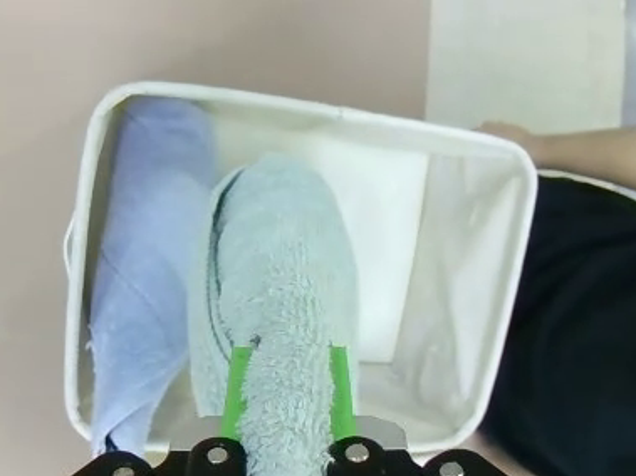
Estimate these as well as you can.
How much farther than the point at (329,295) is the point at (633,178) from the camera? Measure in millimeters. Just the number. Answer: 394
How much farther than the point at (130,217) is the point at (443,87) from the camera? Measure in millimeters. Just the number. Answer: 1074
How much farther than the point at (331,284) is the point at (492,86) from the camera? Measure in millimeters. Just the number. Answer: 1306
